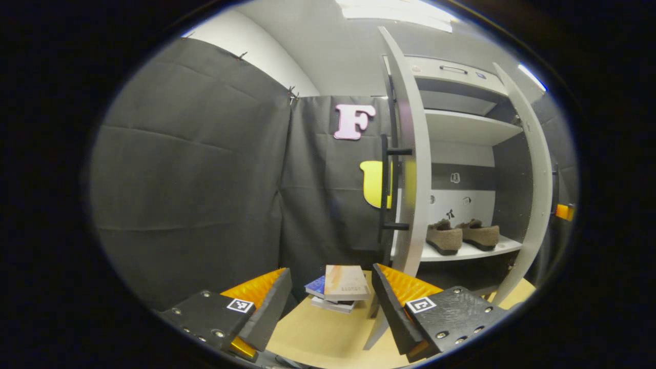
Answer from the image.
I'd like the distance from the camera to the point at (348,101).
Answer:
~1198mm
I want to know how far the point at (209,180) is from the camera.
Answer:
~655mm
What is the direct line distance between the point at (209,180) and the point at (308,180)?
Answer:
~658mm
At what distance from the camera does the point at (287,194) appear?
Answer:
~1155mm
camera to the point at (361,206) distance pls
Answer:
~1061mm
Along the viewing direction, how far away is the point at (351,238)?
Answer:
~1058mm
